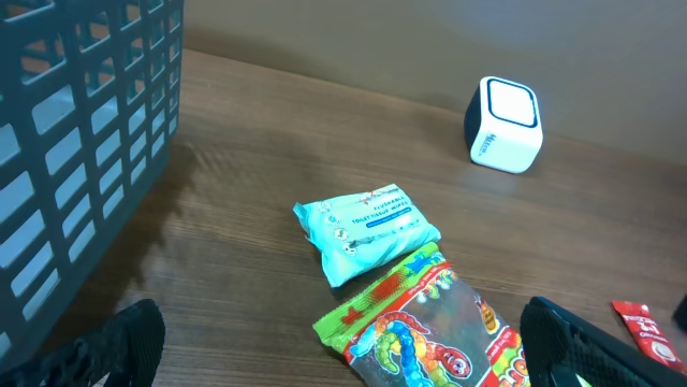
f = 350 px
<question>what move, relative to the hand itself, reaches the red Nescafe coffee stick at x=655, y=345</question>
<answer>right by 10.7 inches, down by 7.0 inches, forward by 5.6 inches</answer>
